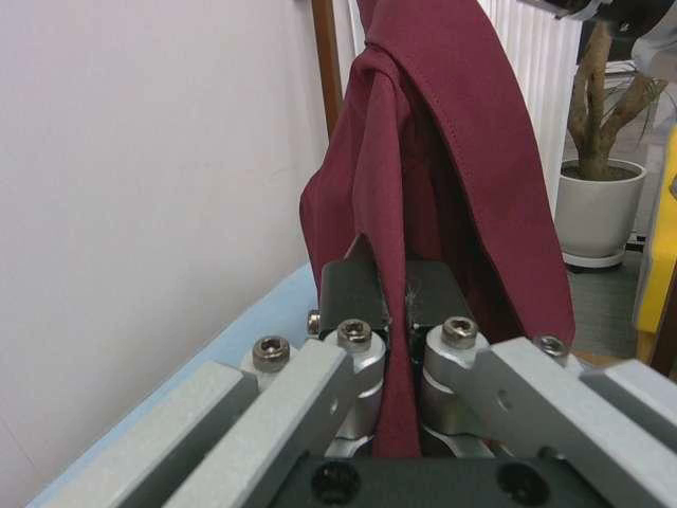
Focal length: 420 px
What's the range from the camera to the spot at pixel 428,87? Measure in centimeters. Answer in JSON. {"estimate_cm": 17.4}
